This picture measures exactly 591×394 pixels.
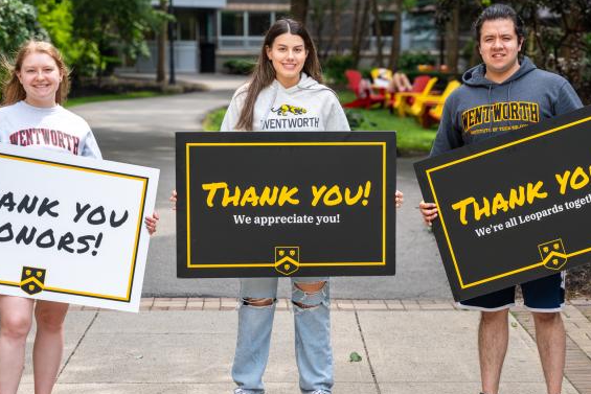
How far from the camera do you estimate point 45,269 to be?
4.59 meters

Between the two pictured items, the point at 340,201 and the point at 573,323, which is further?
the point at 573,323

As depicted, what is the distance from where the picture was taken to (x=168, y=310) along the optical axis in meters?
7.21

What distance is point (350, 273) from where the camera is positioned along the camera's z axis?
4.81 m

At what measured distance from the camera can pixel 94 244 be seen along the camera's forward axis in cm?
466

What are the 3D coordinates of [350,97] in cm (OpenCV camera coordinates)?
(170, -305, 3257)

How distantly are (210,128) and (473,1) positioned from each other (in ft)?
19.1

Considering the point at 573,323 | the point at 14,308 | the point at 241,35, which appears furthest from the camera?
the point at 241,35

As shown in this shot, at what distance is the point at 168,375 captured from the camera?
5.71 metres

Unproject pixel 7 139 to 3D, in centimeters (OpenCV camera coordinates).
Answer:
(-127, -25, 466)

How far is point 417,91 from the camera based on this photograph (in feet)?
82.6

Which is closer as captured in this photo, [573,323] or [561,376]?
[561,376]

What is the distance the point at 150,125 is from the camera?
21.0 meters

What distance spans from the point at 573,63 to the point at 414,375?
35.0 feet

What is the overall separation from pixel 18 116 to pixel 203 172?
0.86 metres

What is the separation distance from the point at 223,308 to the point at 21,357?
8.92 ft

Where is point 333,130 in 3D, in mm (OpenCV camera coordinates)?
(173, -308, 4869)

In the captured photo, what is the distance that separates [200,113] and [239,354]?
2024 centimetres

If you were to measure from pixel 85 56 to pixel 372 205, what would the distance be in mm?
28912

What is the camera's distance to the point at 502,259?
15.6 ft

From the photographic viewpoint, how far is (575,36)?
15.6 meters

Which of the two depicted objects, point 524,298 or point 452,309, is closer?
point 524,298

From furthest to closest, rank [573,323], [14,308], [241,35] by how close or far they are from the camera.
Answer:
[241,35] → [573,323] → [14,308]
